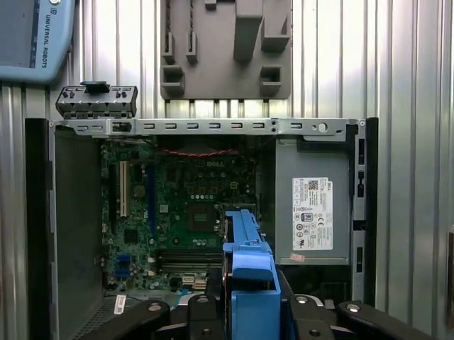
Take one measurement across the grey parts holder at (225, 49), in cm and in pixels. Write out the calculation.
Actual size ≈ 20.1 cm
Edge pixels: (161, 50), (290, 49)
Apparent size = √((290 - 161)² + (50 - 49)²) = 129 px
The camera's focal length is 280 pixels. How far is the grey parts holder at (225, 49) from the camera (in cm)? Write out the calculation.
Depth = focal length × actual size / apparent size = 280 × 20.1 / 129 = 43.6 cm
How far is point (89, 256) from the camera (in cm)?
40.4
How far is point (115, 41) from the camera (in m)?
0.453
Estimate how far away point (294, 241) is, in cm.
29.8
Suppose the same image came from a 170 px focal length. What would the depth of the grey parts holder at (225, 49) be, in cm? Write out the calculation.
Depth = focal length × actual size / apparent size = 170 × 20.1 / 129 = 26.5 cm
